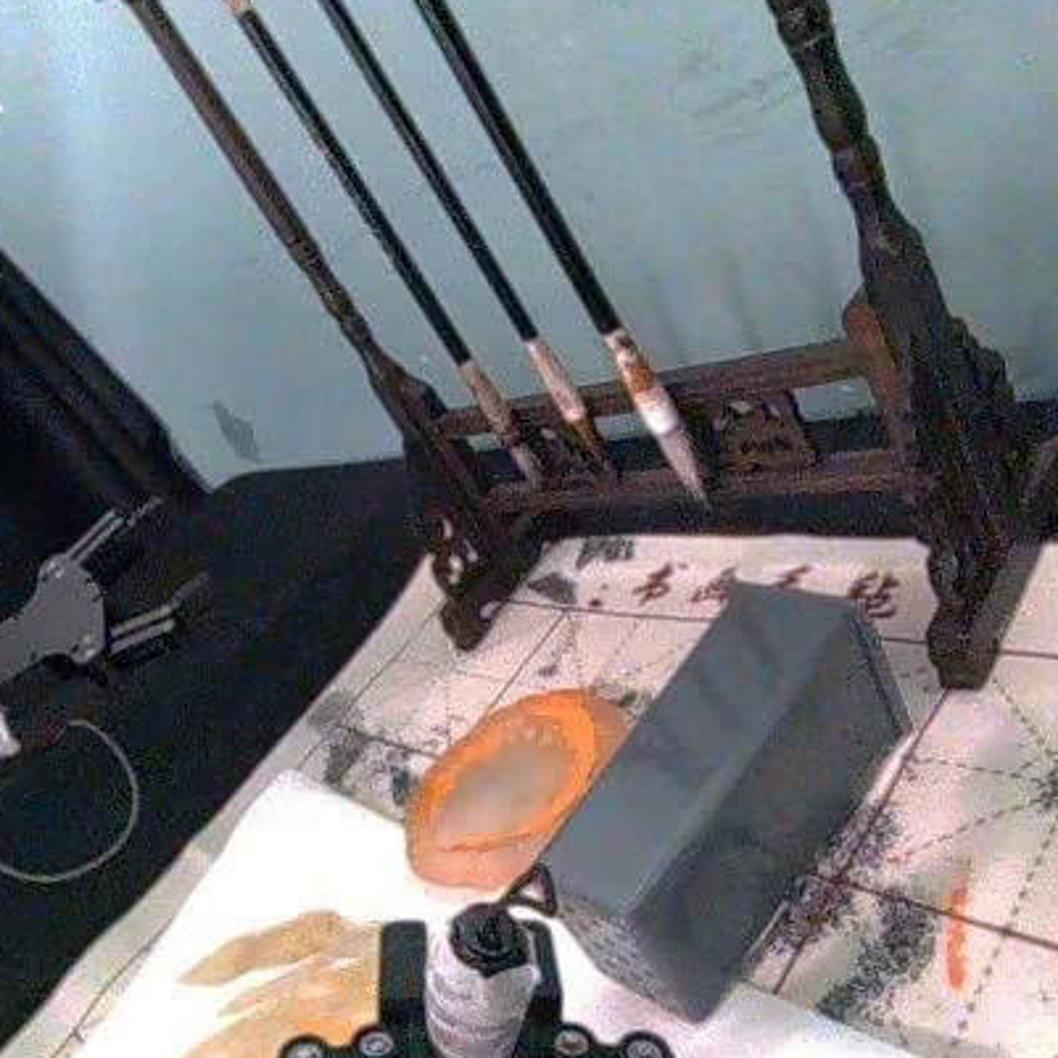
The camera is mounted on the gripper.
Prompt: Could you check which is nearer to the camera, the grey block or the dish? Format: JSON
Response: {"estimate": "grey block"}

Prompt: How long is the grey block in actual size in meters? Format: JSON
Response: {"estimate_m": 0.133}

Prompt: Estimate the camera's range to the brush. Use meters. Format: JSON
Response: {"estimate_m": 0.132}

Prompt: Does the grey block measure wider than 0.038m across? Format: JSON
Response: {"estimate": true}

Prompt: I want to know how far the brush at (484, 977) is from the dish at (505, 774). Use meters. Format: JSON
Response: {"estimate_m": 0.294}

